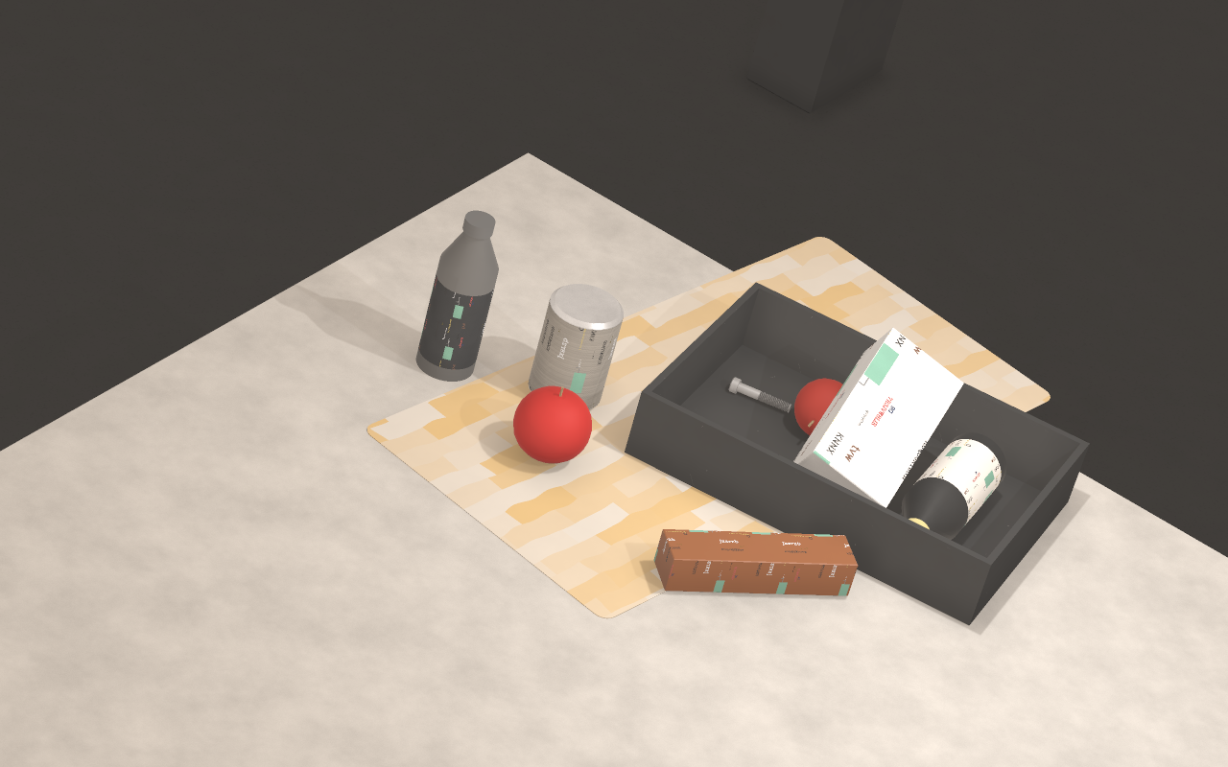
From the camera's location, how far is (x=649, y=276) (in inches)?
156.87

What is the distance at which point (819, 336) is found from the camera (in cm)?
386.4

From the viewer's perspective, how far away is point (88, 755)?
10.492 feet

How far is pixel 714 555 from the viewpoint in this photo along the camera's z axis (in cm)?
355.2

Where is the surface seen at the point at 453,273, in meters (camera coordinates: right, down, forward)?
(-0.156, -0.106, 3.683)

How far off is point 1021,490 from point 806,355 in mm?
261

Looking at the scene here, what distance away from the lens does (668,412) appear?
12.052ft

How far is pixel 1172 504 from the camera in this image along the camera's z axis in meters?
5.172

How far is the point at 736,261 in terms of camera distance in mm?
5420

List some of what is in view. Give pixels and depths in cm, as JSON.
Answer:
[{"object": "bolt", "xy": [758, 395], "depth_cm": 382.7}]

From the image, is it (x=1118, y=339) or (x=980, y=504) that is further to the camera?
(x=1118, y=339)

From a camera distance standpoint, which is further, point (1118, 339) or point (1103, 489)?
point (1118, 339)

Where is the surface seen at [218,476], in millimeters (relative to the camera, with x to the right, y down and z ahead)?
(-369, 86, 3546)

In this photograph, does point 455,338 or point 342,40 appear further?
point 342,40

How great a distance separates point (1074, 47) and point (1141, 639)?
8.645ft

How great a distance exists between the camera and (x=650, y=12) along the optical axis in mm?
5945

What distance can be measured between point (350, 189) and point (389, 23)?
0.479 m

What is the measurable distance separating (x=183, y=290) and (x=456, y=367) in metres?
1.384
